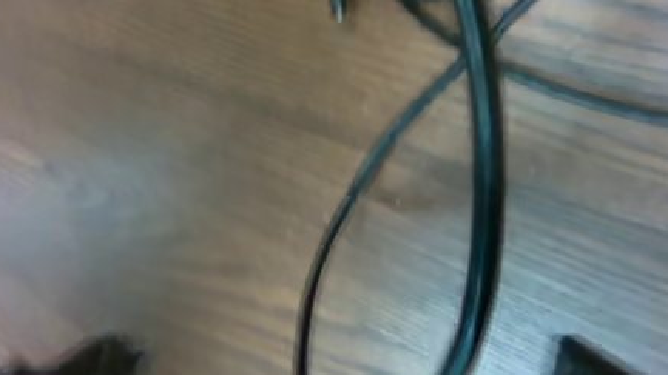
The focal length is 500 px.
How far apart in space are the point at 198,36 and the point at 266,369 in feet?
0.598

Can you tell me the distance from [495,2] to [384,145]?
0.070 metres

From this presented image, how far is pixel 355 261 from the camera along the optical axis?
0.233m

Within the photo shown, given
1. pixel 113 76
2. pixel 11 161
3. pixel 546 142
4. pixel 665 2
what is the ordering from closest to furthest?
pixel 665 2
pixel 546 142
pixel 113 76
pixel 11 161

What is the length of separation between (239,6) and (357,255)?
128mm

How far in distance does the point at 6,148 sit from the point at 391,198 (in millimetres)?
315

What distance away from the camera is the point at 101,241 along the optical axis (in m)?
0.338

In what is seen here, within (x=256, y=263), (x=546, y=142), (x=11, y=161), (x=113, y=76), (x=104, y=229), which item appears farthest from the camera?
(x=11, y=161)

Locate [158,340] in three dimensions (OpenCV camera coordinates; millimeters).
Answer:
(-113, 99, 329)

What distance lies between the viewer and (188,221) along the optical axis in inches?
11.31

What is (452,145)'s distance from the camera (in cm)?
19.5

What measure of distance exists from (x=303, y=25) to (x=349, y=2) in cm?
2.5

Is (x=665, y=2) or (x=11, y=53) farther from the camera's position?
(x=11, y=53)

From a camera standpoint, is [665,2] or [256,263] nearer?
[665,2]

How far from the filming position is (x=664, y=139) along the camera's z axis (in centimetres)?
15.7

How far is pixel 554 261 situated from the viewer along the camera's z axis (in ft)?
0.604

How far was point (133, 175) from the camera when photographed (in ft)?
0.999

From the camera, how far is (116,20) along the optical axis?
28.2 cm

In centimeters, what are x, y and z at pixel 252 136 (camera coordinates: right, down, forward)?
(-4.0, -2.5, 24.8)

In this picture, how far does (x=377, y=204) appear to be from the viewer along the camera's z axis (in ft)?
0.720

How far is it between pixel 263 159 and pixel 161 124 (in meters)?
0.073

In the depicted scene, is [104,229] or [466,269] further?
[104,229]

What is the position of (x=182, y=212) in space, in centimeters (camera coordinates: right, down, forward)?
(-8.6, 1.4, 28.8)
